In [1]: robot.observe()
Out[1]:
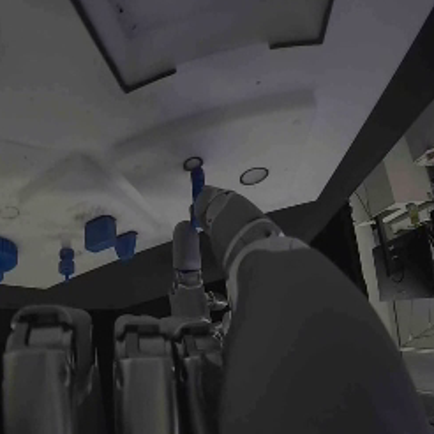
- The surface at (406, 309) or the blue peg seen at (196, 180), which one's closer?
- It's the blue peg seen at (196, 180).
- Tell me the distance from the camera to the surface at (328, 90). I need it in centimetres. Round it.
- The surface at (328, 90) sits about 12 centimetres away.
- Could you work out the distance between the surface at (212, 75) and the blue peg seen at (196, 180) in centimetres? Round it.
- 5 centimetres
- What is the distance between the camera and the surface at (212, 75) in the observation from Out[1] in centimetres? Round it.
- Roughly 10 centimetres.
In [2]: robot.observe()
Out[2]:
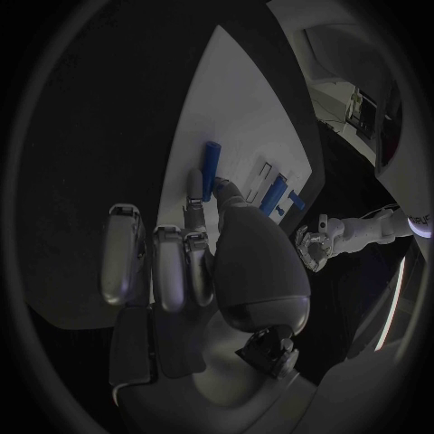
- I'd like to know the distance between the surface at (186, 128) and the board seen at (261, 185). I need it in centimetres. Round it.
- The distance is about 13 centimetres.
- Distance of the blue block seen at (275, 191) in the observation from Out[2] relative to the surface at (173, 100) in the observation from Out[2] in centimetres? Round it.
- Best guess: 17 centimetres.
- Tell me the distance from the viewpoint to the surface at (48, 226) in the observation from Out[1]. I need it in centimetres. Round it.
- Depth: 16 centimetres.
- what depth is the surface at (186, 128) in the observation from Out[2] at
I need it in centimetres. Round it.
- Around 9 centimetres.
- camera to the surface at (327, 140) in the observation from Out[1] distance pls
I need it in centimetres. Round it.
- Looks like 16 centimetres.
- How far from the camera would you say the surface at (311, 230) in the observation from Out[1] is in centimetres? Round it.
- Depth: 41 centimetres.
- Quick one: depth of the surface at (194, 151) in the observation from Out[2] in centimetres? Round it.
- Around 11 centimetres.
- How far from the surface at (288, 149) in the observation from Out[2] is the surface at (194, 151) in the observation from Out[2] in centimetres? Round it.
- Around 17 centimetres.
